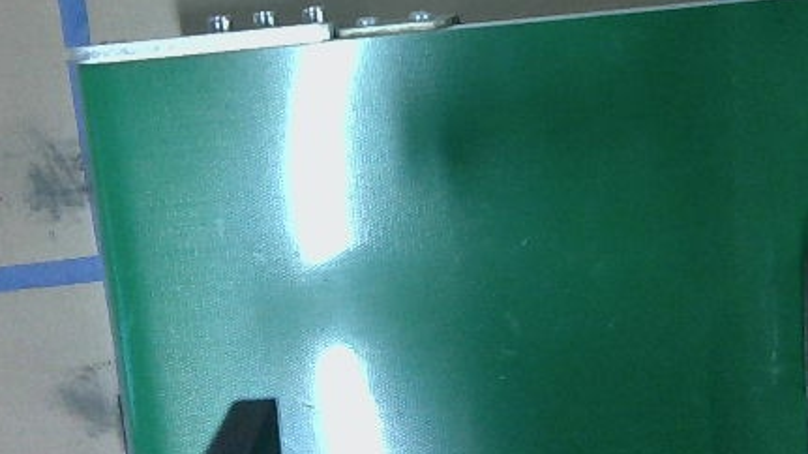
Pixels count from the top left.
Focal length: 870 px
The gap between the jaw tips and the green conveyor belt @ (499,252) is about 100mm.
